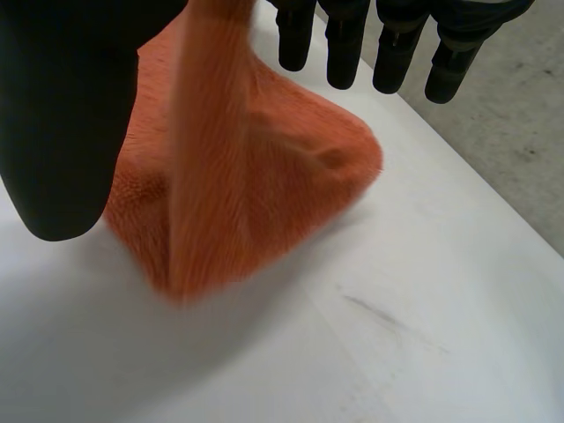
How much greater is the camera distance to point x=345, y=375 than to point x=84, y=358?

My estimate is 4.1 centimeters.

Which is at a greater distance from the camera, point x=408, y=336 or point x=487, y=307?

Point x=487, y=307 is further away.

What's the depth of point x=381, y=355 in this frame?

Roughly 17.2 centimeters.

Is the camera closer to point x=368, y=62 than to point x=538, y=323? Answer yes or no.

no

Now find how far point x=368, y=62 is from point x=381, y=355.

63.2 centimeters

